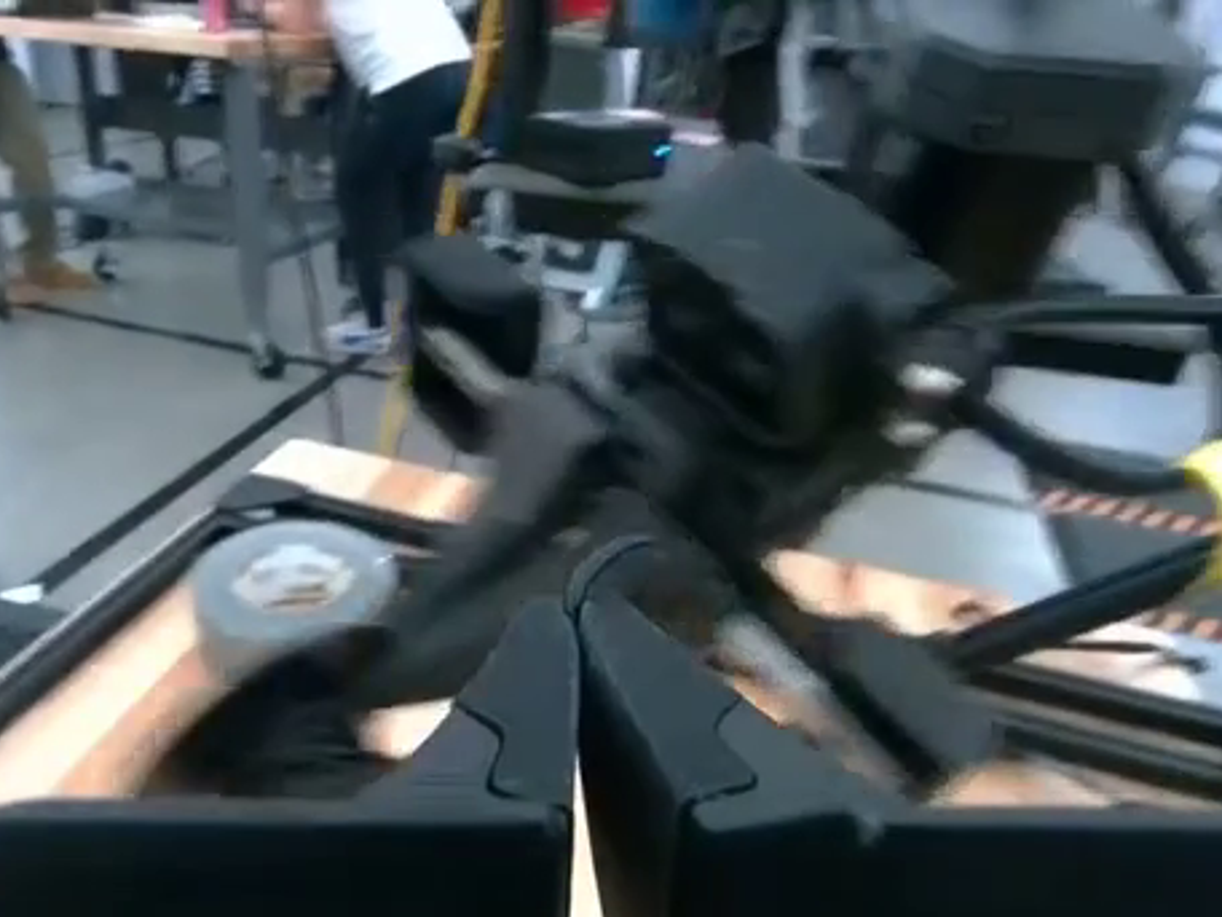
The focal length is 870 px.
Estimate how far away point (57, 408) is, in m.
2.48
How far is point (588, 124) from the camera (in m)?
0.84
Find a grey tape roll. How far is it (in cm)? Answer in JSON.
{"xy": [296, 580], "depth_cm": 59.1}
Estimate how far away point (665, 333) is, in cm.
20.1
